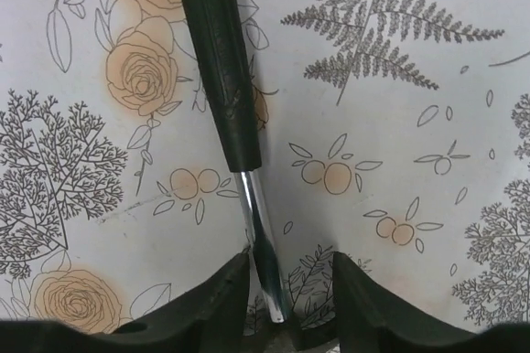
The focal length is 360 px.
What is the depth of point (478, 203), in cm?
14.5
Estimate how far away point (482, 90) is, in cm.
13.2
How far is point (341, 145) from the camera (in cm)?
13.8
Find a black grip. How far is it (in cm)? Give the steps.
Position in the image: (212, 15)
Opposite edges: (202, 82), (248, 71)
Size in the image = √((248 − 202)² + (82 − 71)²) = 47 px
Actual size ≈ 1.6 cm
Depth = focal length × actual size / size in the image = 360 × 1.6 / 47 = 12.3 cm
